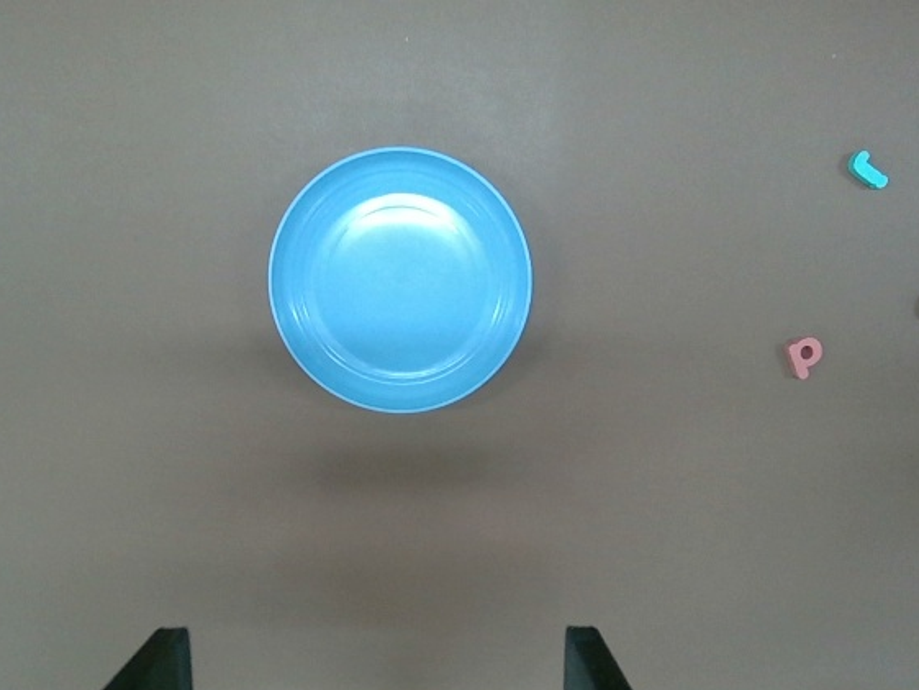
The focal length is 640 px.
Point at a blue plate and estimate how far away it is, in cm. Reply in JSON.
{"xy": [402, 261], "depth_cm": 49.1}
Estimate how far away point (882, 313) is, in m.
0.510
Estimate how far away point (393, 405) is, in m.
0.503
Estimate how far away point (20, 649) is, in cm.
58.5
